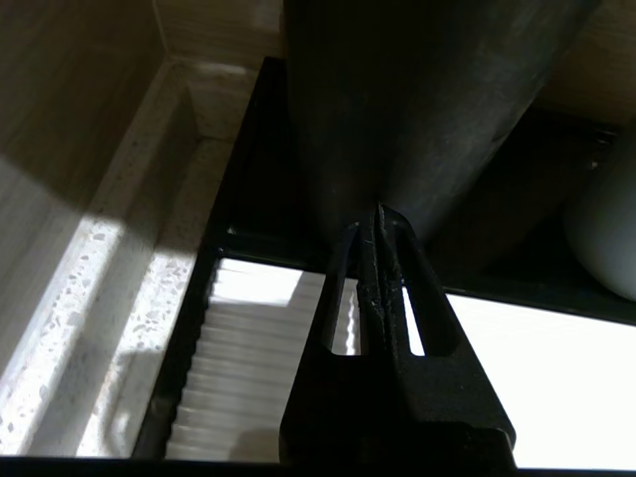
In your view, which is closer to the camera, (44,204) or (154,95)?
(44,204)

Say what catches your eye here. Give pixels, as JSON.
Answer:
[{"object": "dark cup", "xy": [411, 99]}]

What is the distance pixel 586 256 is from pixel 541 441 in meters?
0.08

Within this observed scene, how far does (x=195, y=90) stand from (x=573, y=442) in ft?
0.74

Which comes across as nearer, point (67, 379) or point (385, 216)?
point (385, 216)

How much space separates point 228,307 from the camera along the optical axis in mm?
150

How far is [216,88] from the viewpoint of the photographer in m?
0.23

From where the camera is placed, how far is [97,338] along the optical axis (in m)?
0.18

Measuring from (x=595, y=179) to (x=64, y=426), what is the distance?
222 millimetres

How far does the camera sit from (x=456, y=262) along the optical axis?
0.550 feet

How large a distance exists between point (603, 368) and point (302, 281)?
0.11 m

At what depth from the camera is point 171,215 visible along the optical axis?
0.740 feet

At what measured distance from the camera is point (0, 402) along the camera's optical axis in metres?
0.14

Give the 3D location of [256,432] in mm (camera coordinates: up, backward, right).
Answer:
(-60, -133, -19)

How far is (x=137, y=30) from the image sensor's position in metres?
0.20

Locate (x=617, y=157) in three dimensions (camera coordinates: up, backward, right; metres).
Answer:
(0.029, -0.149, 0.109)

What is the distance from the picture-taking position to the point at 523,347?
5.86 inches

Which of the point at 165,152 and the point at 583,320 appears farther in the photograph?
the point at 165,152
